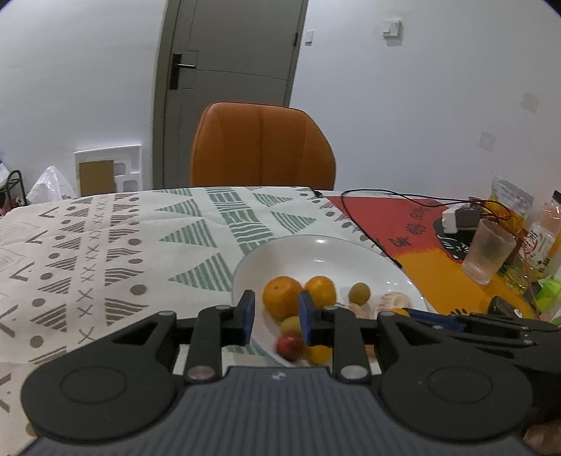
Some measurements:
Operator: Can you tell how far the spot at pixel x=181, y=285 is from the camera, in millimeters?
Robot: 269 mm
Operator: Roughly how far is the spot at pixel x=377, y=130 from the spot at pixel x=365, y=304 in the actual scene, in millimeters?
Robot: 966 mm
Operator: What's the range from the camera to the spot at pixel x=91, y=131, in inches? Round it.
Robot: 47 in
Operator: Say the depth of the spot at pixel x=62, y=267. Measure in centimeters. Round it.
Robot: 24 cm
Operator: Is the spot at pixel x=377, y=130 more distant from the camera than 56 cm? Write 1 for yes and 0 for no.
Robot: 1
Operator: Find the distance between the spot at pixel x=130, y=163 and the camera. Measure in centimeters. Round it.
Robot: 141 cm
